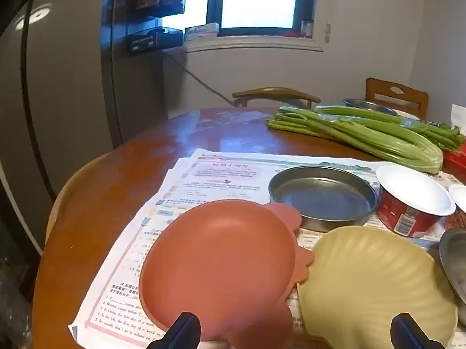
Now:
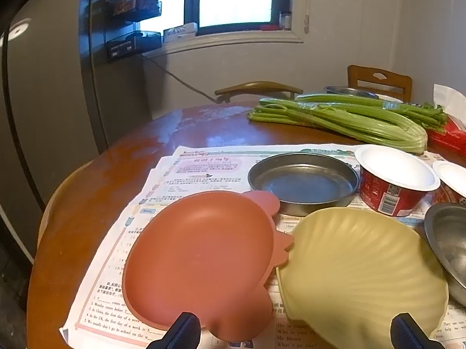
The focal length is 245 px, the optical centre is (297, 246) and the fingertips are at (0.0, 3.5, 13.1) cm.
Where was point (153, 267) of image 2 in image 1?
[171, 272]
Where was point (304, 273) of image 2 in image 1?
[321, 289]
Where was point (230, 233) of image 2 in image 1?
[250, 243]
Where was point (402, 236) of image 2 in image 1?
[417, 259]
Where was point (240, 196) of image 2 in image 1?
[262, 208]
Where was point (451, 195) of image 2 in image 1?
[465, 219]
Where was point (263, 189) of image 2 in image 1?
[282, 201]
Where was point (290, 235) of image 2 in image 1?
[310, 251]
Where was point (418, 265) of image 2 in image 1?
[431, 288]
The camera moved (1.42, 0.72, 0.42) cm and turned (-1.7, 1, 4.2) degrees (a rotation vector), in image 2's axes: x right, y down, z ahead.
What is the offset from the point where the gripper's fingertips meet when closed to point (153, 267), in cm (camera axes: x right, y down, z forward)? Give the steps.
Same point in image 1: (171, 272)
Lens distortion: too large to triangulate
Estimated depth ≈ 19.2 cm
Right of the camera ≈ -13.0 cm
Down from the camera ≈ 1.9 cm
From the fingertips = (right, down, depth) − fingertips = (-13.0, 1.9, 19.2) − (0.0, 3.5, 13.1) = (-13.0, -1.6, 6.1) cm
Between the fingers? no
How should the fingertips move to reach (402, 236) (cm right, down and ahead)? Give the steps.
Same point in image 1: (417, 259)
Lens distortion: too large to triangulate
Estimated depth ≈ 22.1 cm
Right of the camera ≈ 10.1 cm
Down from the camera ≈ -0.9 cm
From the fingertips = (right, down, depth) − fingertips = (10.1, -0.9, 22.1) − (0.0, 3.5, 13.1) = (10.1, -4.4, 9.0) cm
Between the fingers? no
